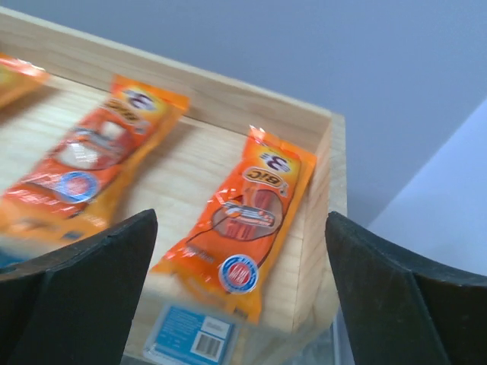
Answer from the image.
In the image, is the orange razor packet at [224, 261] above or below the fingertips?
Below.

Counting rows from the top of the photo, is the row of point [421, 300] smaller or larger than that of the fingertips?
Larger.

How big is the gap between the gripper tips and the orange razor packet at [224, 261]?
Approximately 0.064 meters.

